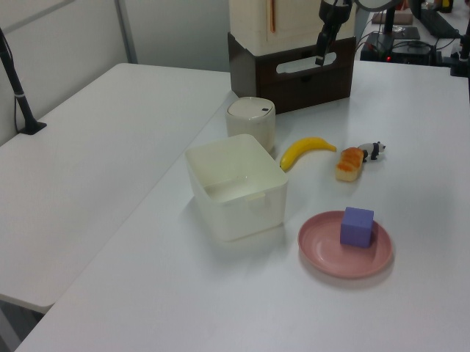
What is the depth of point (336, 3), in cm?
102.8
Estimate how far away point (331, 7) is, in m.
1.051
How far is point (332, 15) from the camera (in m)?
1.062
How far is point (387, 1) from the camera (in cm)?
89.1
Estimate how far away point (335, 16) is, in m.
1.061
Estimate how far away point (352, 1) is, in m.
1.032
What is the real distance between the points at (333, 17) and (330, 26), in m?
0.026
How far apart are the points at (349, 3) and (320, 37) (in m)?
0.102
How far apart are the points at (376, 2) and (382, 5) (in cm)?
1.6
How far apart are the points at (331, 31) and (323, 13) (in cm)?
4.9
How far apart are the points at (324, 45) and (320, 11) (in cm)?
8.2
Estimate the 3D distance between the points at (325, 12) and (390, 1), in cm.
20.3
